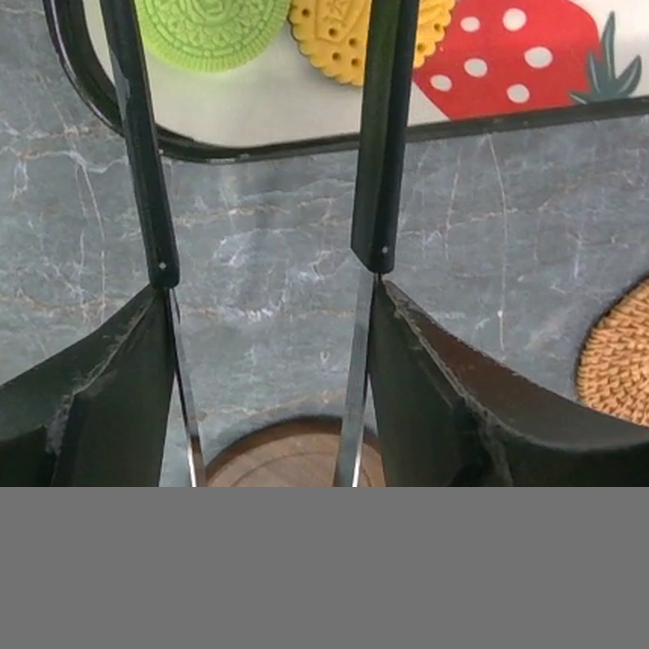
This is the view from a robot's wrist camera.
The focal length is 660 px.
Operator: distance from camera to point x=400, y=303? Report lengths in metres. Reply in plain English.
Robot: Point x=400, y=303 sits 0.128 m from the camera.
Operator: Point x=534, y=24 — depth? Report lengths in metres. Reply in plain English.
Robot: Seen from the camera, point x=534, y=24 lies at a depth of 0.207 m.
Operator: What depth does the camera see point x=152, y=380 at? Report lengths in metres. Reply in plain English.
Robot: The scene depth at point x=152, y=380 is 0.110 m.
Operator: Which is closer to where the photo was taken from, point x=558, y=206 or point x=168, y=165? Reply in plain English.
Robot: Of point x=558, y=206 and point x=168, y=165, the shallower in depth is point x=168, y=165.
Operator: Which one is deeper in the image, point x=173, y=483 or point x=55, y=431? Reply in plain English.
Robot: From the camera's viewpoint, the farther of point x=55, y=431 and point x=173, y=483 is point x=173, y=483.
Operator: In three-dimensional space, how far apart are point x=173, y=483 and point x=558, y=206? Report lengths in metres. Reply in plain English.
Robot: The segment joining point x=173, y=483 and point x=558, y=206 has a length of 0.186 m.
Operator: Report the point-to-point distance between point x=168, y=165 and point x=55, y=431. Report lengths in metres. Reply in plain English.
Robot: Measured point to point, point x=168, y=165 and point x=55, y=431 are 0.140 m apart.
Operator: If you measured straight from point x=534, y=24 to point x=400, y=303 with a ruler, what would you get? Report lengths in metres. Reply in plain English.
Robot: distance from point x=534, y=24 to point x=400, y=303 is roughly 0.124 m
